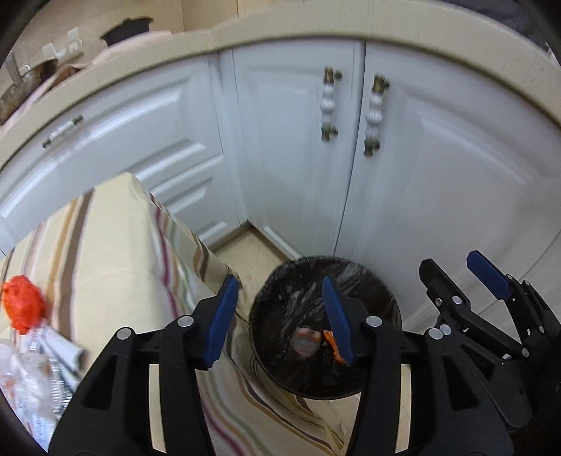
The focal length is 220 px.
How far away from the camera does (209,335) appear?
72 mm

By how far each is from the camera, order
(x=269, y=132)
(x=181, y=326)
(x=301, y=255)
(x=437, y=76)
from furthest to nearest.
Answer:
(x=301, y=255) > (x=269, y=132) > (x=437, y=76) > (x=181, y=326)

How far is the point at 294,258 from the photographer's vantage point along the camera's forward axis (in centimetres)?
67.8

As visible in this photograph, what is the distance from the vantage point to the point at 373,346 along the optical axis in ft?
0.21

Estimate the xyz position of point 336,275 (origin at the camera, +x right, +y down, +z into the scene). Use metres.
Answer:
(0.110, 0.098, 0.420)

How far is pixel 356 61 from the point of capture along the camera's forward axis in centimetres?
21.5

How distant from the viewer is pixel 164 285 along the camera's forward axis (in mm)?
177

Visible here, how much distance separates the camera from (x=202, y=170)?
0.60 meters

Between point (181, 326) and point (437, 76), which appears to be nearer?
point (181, 326)

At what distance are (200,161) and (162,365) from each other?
607 millimetres

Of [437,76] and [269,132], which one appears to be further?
[269,132]

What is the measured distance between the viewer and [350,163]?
33.4 centimetres

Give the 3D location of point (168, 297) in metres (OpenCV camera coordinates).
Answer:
(-0.102, 0.064, 0.169)

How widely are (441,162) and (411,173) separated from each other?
5.0cm

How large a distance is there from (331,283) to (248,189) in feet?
2.04

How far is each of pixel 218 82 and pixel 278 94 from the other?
228 millimetres

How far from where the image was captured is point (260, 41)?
30.3 centimetres
